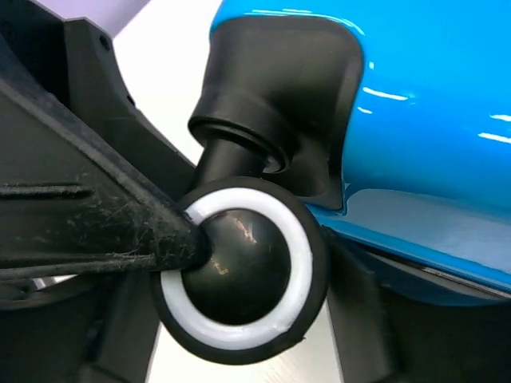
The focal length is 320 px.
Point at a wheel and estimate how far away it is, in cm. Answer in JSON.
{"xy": [243, 307], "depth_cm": 8.8}
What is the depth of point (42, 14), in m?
0.122
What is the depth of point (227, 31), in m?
0.122
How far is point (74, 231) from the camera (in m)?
0.081
